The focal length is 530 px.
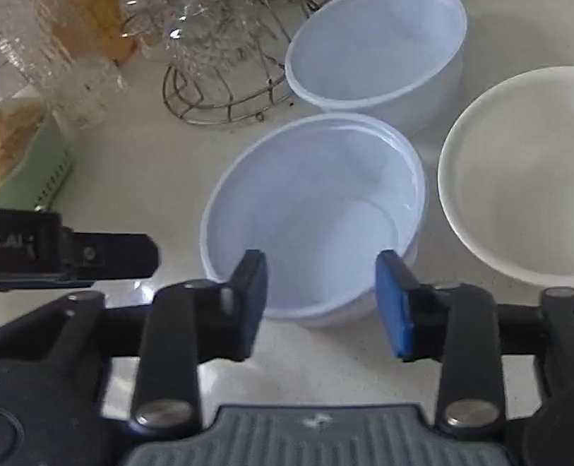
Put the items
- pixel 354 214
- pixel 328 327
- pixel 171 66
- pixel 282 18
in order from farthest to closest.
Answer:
pixel 171 66 > pixel 282 18 > pixel 354 214 > pixel 328 327

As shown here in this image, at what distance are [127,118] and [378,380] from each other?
329 millimetres

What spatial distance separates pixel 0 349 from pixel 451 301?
80 millimetres

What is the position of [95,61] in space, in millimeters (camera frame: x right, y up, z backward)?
(-182, 154, -447)

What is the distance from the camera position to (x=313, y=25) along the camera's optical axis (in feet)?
1.094

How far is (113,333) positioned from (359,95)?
0.286 meters

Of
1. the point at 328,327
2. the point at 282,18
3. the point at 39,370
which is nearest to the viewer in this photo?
the point at 39,370

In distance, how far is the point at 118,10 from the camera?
1.605 feet

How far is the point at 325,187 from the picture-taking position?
30.3 cm

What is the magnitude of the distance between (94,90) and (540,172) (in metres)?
0.388

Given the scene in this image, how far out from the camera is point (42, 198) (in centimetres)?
41.1

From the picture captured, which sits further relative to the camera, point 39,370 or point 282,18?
point 282,18

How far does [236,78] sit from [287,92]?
0.050m

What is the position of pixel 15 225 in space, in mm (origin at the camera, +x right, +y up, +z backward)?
(-86, -1, -150)

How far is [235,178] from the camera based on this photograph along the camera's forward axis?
0.946ft

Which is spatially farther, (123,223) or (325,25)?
(123,223)

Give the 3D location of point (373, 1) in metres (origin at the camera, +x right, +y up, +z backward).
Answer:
(0.059, 0.158, -0.330)

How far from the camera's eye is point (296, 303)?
28.2 cm

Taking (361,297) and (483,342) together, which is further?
(361,297)

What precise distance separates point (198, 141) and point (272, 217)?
0.406ft

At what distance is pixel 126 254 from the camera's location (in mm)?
207

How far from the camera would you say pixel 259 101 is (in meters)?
0.381

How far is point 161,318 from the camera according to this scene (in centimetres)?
8.7
